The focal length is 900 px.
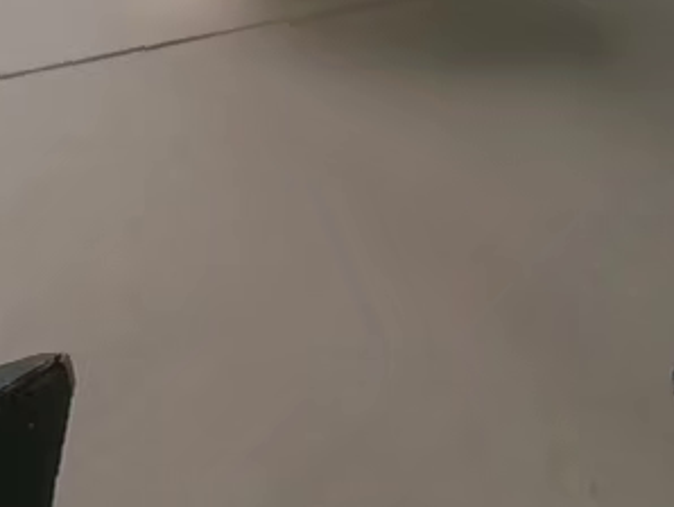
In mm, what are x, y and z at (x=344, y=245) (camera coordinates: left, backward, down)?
(-2, -224, -2)

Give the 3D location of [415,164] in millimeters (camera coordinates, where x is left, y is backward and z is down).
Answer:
(-22, -258, -25)

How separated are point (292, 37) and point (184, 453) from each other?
16.8cm

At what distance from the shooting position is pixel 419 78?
0.294m

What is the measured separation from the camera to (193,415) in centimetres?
17.2

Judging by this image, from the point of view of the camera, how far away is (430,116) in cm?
27.8

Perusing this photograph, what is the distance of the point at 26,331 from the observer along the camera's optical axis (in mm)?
176

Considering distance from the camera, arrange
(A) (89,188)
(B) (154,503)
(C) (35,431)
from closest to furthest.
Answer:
(C) (35,431), (B) (154,503), (A) (89,188)

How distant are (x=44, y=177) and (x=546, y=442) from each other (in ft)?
0.431

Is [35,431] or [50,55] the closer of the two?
[35,431]

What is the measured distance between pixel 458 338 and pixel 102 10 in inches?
6.11

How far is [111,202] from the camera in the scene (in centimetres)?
21.4

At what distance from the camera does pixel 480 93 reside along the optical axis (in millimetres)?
295

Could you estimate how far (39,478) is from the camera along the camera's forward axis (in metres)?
0.084

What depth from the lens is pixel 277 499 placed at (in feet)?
0.535

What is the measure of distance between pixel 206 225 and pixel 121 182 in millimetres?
25

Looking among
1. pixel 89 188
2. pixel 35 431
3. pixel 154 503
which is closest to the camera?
pixel 35 431

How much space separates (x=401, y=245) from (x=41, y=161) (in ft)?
0.301

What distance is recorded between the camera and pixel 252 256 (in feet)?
0.695

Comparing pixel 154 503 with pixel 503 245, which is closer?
pixel 154 503

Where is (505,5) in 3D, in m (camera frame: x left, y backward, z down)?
(-0.062, -0.344, -0.092)
